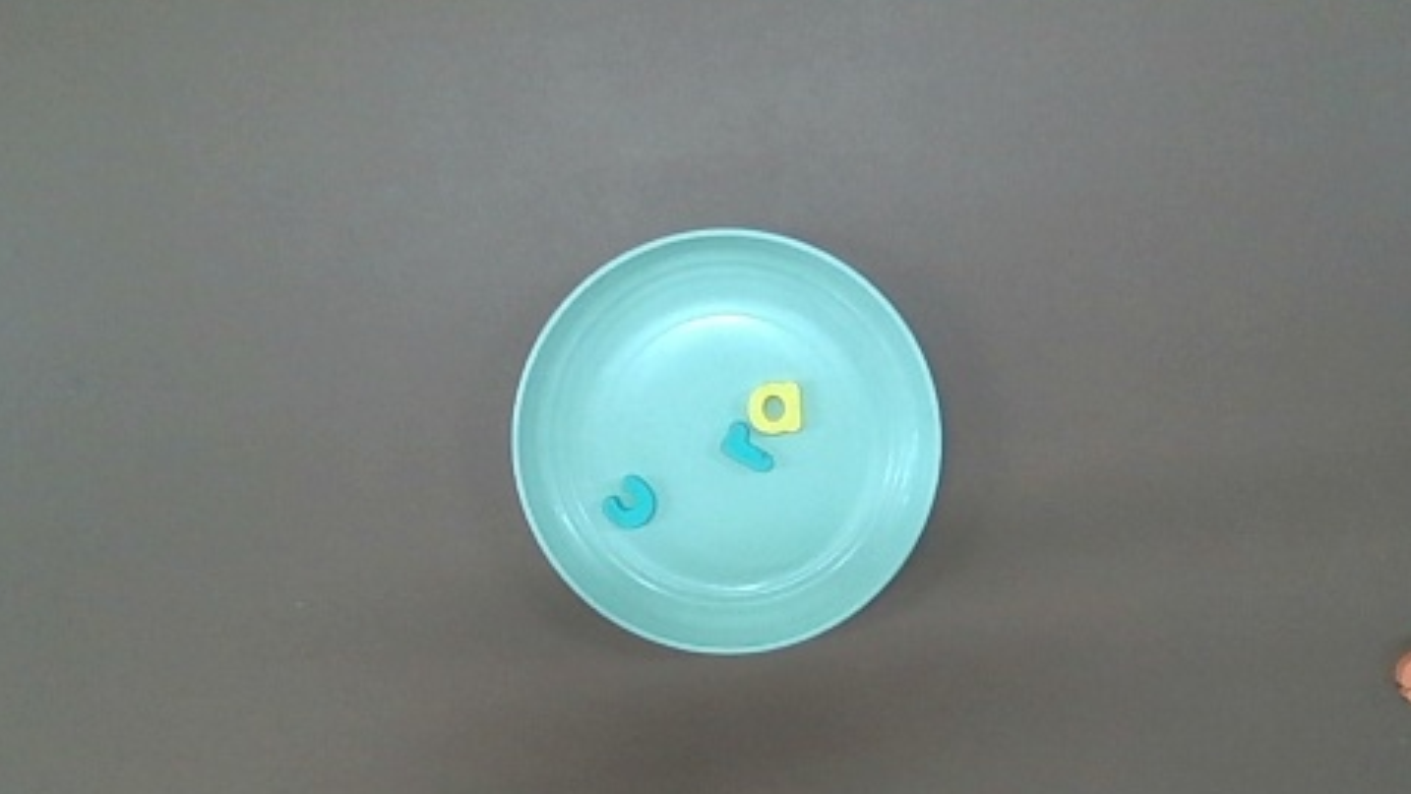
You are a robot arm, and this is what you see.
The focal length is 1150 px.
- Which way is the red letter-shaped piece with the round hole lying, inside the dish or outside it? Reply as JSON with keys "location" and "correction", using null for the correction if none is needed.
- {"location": "inside the dish", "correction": "The piece with the round hole is yellow, not red."}
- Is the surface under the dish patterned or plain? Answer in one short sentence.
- It looks plain, with no obvious pattern.
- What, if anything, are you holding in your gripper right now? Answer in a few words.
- Nothing that I can see.
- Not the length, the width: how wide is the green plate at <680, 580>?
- 19.8 centimetres.
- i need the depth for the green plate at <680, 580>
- 55.2 centimetres.
